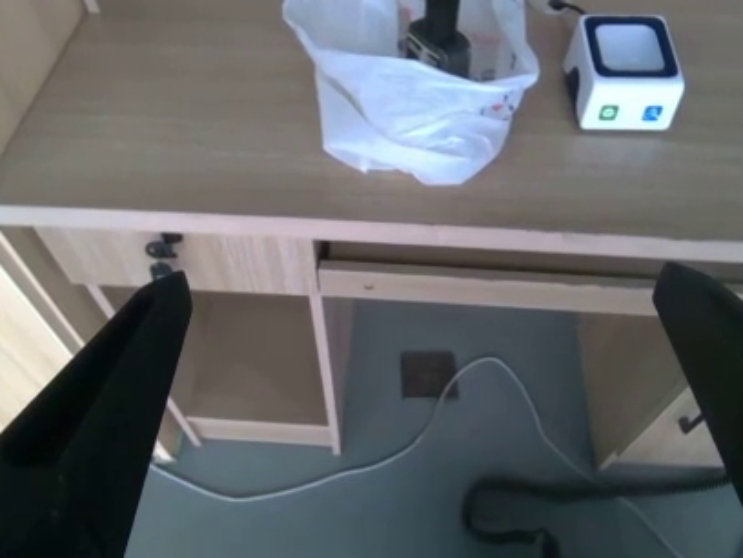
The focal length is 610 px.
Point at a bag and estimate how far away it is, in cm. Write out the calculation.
Location: (414, 121)
Opposite edges: (317, 80), (536, 80)
Span in pixels = 536 - 317 = 219 px
Real span: about 20.4 cm
Depth = focal length * real span / span in pixels = 610 * 20.4 / 219 = 56.8 cm
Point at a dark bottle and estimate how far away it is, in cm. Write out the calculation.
Location: (439, 44)
Opposite edges: (409, 23), (463, 35)
Span in pixels = sqrt((463 - 409)^2 + (35 - 23)^2) = 55 px
Real span: about 5.1 cm
Depth = focal length * real span / span in pixels = 610 * 5.1 / 55 = 56.6 cm
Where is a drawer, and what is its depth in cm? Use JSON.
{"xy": [241, 265], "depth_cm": 62.6}
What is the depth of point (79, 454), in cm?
8.5
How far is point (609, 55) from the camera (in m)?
0.588
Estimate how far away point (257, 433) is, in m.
1.110
